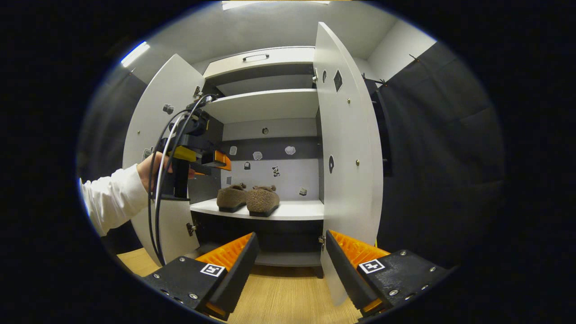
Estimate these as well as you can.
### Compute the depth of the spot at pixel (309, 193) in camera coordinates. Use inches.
around 26.1 in

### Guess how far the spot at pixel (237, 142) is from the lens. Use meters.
around 0.706 m

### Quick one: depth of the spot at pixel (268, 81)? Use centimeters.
around 58.0 cm

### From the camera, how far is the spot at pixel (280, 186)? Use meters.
around 0.677 m

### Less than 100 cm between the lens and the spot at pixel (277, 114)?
yes

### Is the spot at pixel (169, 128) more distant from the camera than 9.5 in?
yes

